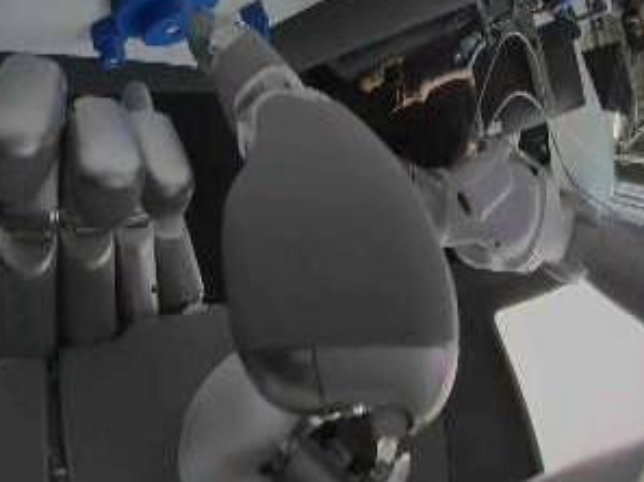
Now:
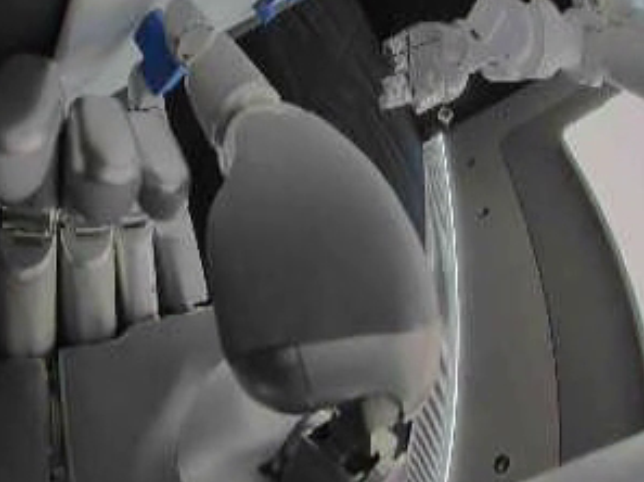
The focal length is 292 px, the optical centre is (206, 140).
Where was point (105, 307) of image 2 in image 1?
moved
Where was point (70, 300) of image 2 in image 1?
moved
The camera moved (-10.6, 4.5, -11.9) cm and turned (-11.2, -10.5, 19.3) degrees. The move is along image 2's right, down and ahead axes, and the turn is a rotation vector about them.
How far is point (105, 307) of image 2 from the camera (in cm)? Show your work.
Same point in image 1: it moved, so can't triangulate
Depth by eye ~ 9.1 cm
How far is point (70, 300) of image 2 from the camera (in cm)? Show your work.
Same point in image 1: it moved, so can't triangulate
Depth by eye ~ 8.7 cm
